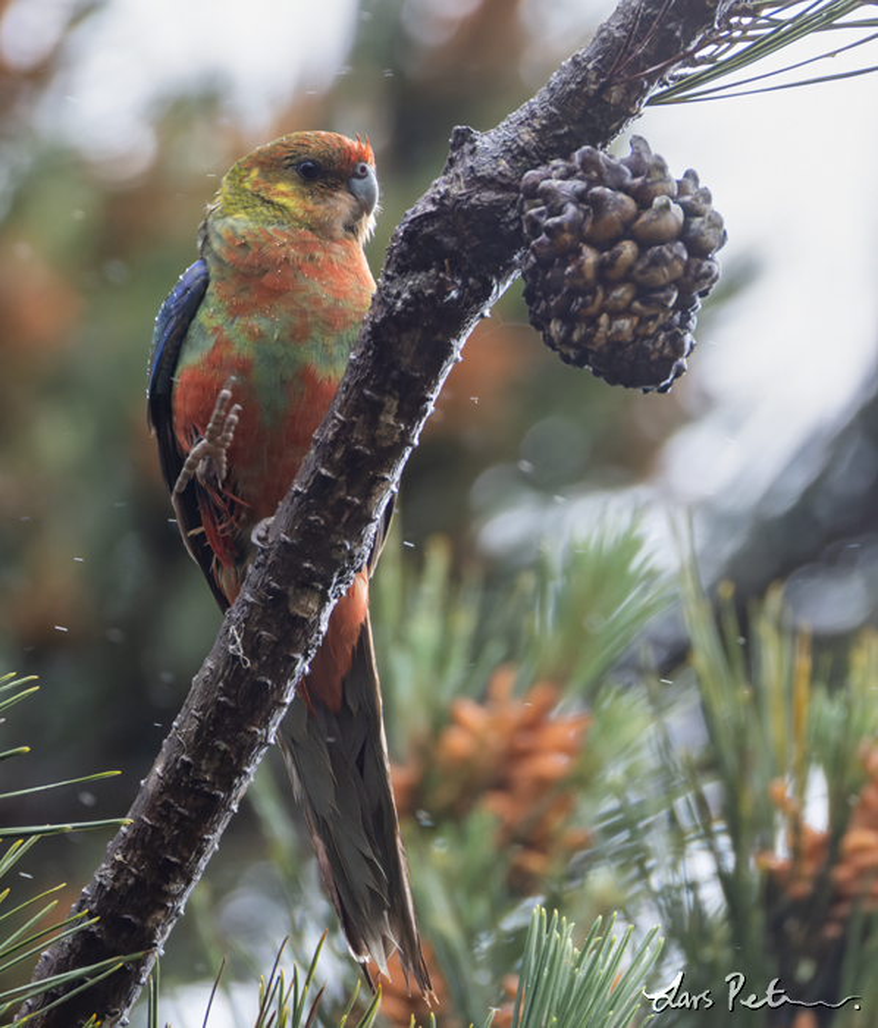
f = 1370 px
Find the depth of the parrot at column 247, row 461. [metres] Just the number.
0.429
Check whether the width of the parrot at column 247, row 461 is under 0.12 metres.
yes
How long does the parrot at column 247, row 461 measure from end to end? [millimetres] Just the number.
260
